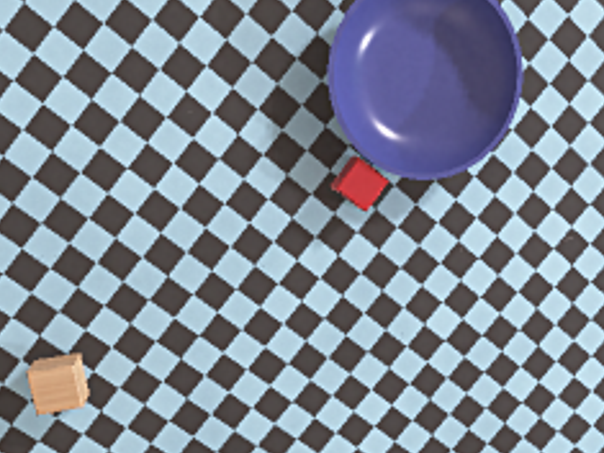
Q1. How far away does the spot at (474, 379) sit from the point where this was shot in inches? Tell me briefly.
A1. 18.1 in.

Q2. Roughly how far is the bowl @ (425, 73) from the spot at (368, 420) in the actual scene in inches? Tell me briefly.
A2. Best guess: 7.9 in.

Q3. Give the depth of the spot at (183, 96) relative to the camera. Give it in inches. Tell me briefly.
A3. I'd estimate 16.6 in.

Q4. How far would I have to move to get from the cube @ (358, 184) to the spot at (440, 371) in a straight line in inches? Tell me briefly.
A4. ~5.0 in

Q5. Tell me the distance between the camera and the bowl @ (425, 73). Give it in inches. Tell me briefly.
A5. 16.9 in from the camera.

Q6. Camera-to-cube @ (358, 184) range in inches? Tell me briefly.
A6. I'd say 16.4 in.

